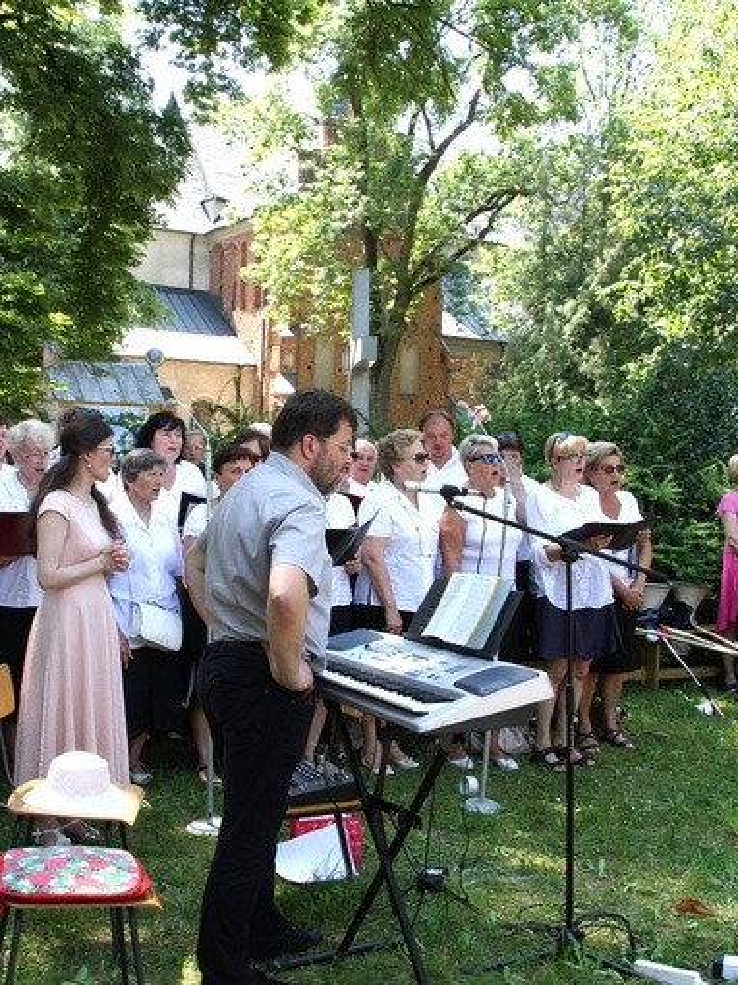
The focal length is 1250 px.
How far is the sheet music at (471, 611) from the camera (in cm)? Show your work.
Endpoints: (482, 574), (450, 645)
True size ≈ 29.3 cm
Size in the image = √((482 − 450)² + (645 − 574)²) = 78 px
Distance = focal length × true size / size in the image = 1250 × 29.3 / 78 = 469.6 cm
